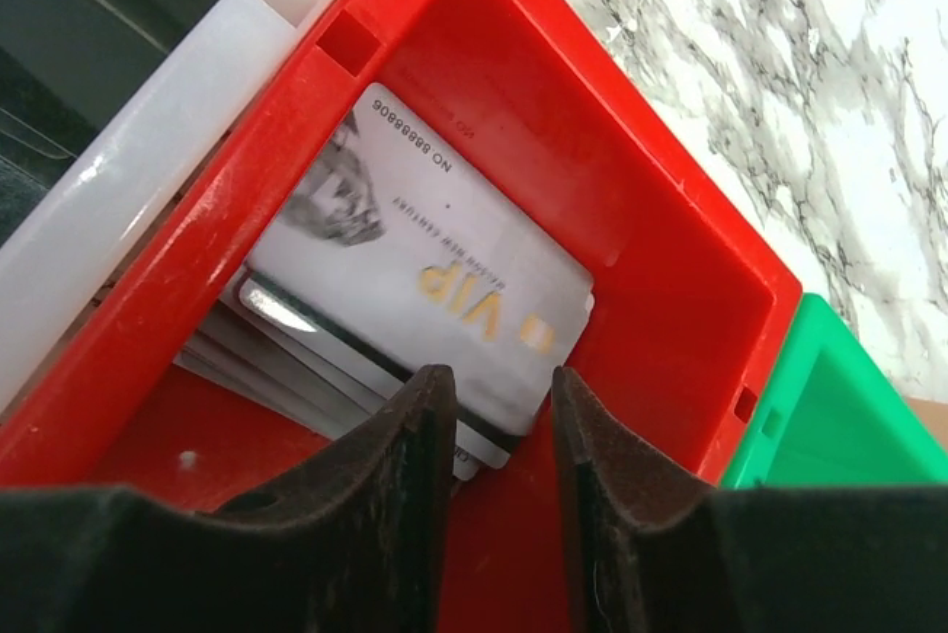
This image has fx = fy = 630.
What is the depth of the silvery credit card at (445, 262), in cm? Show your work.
Real span: about 5.6 cm
Edges: (369, 357), (500, 195)
Span in the image = sqrt((500 - 369)^2 + (357 - 195)^2) = 208 px
Distance from the camera = focal length * real span / span in the image = 630 * 5.6 / 208 = 17.0 cm
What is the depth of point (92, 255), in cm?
7.6
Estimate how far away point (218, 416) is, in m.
0.152
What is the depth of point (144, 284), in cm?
7.8
